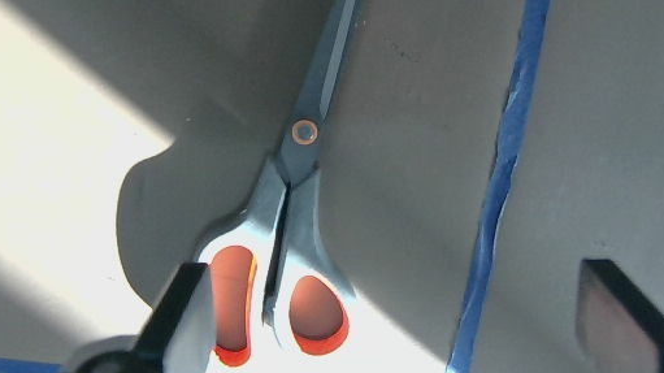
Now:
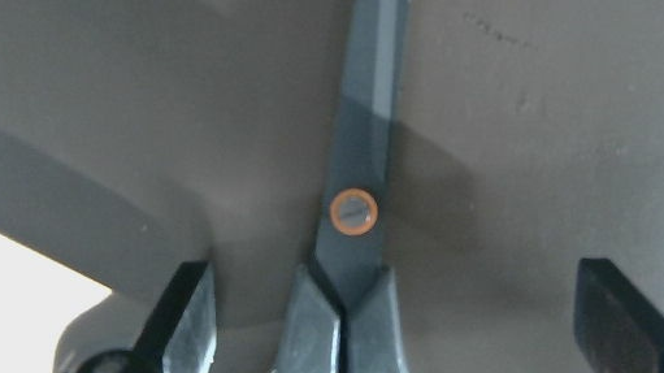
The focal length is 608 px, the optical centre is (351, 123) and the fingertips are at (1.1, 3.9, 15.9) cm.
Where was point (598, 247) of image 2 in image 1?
[437, 178]
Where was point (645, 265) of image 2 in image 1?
[461, 194]
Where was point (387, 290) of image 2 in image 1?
[315, 178]
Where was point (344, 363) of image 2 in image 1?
[284, 213]
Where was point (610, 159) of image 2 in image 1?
[451, 132]
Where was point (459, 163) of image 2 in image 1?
[368, 118]
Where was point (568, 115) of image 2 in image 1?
[432, 103]
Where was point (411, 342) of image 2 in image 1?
[323, 212]
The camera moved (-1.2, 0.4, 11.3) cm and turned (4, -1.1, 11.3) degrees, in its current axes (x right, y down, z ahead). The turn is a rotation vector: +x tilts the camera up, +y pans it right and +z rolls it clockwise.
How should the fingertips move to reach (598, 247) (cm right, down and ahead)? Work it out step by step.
In image 1: (437, 178)
Lens distortion: small
Without the rotation = (437, 178) rotated by (-4, 1.1, -11.3) degrees = (463, 202)
Disparity in x = 463 - 598 = -135 px
Pixels from centre = 463 - 351 = 112 px
Depth = (focal length * move right - pixels from centre * move ahead) / disparity = (608 * (-1.2) - 112 * 11.3) / (-135) = (-729.6 - 1265.6) / (-135) = -1995.2 / (-135) = 14.8 cm
Right of the camera = (x - centre x) * depth / focal length = (598 - 351) * 14.8 / 608 = 6.0 cm
Down from the camera = (y - centre y) * depth / focal length = (247 - 123) * 14.8 / 608 = 3.0 cm
From the fingertips = (right, down, depth) - fingertips = (6.0, 3.0, 14.8) - (1.1, 3.9, 15.9) = (4.9, -0.9, -1.1) cm
Would closing now pinch that exact spot? maybe
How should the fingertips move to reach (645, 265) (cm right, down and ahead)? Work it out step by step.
In image 1: (461, 194)
Lens distortion: small
Without the rotation = (461, 194) rotated by (-4, 1.1, -11.3) degrees = (490, 213)
Disparity in x = 490 - 645 = -155 px
Pixels from centre = 490 - 351 = 139 px
Depth = (focal length * move right - pixels from centre * move ahead) / disparity = (608 * (-1.2) - 139 * 11.3) / (-155) = (-729.6 - 1570.7) / (-155) = -2300.3 / (-155) = 14.8 cm
Right of the camera = (x - centre x) * depth / focal length = (645 - 351) * 14.8 / 608 = 7.2 cm
Down from the camera = (y - centre y) * depth / focal length = (265 - 123) * 14.8 / 608 = 3.5 cm
From the fingertips = (right, down, depth) - fingertips = (7.2, 3.5, 14.8) - (1.1, 3.9, 15.9) = (6.1, -0.4, -1.1) cm
Would closing now pinch that exact spot? no
